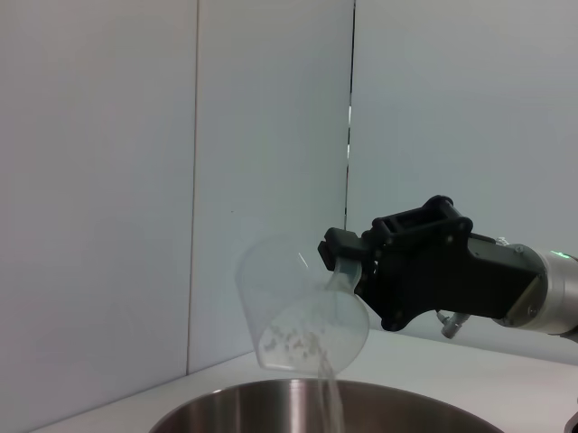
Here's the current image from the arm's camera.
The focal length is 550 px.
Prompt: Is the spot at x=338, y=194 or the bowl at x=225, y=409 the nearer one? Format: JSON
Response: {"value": "bowl at x=225, y=409"}

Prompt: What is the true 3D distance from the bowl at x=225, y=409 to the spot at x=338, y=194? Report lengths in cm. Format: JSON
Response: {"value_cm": 66.2}

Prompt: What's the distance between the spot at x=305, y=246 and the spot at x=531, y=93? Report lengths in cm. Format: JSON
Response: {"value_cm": 42.1}

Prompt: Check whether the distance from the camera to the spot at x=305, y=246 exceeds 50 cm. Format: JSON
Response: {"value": true}

